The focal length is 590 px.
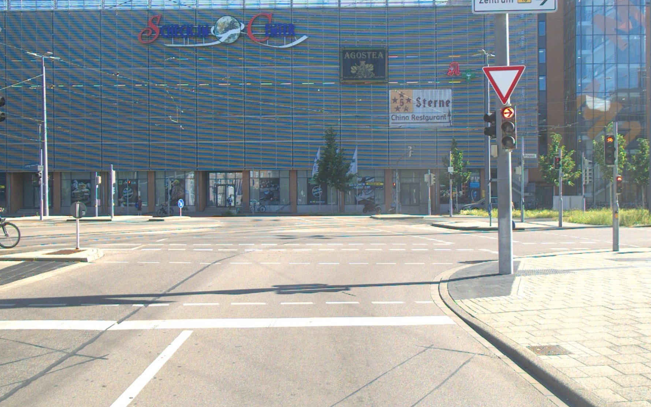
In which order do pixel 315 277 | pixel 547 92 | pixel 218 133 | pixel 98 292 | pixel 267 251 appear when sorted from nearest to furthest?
pixel 98 292 → pixel 315 277 → pixel 267 251 → pixel 218 133 → pixel 547 92

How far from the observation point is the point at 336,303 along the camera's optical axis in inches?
346

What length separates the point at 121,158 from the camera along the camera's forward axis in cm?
6673

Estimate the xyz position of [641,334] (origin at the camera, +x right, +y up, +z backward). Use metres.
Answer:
(3.35, -1.32, -6.29)

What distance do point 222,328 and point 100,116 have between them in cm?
6516

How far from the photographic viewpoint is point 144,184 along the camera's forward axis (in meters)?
67.4

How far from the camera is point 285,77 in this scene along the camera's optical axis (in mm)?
66254

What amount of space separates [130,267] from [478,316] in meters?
7.75

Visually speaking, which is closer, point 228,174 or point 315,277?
point 315,277

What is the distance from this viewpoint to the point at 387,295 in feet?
31.7

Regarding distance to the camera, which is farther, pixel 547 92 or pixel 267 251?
pixel 547 92

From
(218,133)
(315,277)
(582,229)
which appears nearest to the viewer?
(315,277)

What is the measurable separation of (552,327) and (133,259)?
33.6 ft

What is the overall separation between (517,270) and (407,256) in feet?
12.3

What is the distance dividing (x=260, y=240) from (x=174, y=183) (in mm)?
49447

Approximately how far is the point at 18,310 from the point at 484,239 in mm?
16280

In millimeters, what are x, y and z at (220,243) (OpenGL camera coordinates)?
(-3301, -1202, -18640)

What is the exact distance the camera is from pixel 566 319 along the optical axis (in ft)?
23.8

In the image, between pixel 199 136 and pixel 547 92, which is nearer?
pixel 199 136

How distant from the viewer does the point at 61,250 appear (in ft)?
53.5

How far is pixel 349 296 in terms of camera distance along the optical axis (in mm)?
9443

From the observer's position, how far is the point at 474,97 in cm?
6652

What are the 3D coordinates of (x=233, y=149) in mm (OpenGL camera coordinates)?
(-10367, 5802, -66637)
